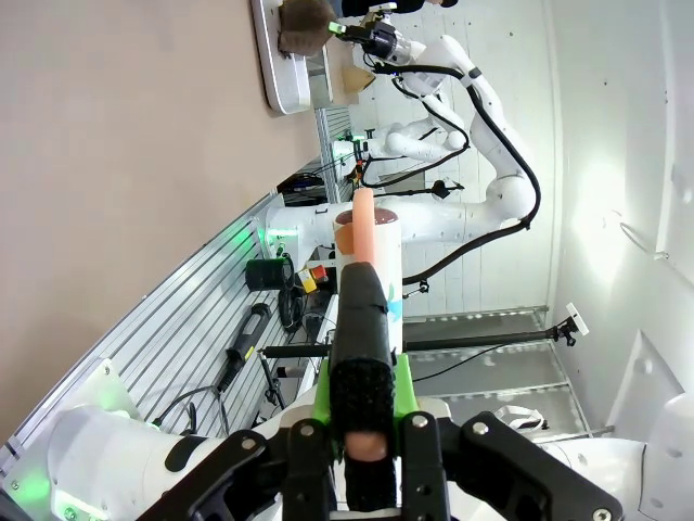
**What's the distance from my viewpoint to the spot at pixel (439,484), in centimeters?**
approximately 8.4 centimeters

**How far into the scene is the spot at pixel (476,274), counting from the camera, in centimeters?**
approximately 437.3 centimeters

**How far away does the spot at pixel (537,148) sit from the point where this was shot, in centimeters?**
approximately 363.1 centimeters

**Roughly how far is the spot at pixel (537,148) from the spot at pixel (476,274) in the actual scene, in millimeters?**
approximately 1582 millimeters

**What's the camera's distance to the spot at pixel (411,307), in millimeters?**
approximately 4716 millimeters

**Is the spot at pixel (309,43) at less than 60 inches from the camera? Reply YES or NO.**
YES

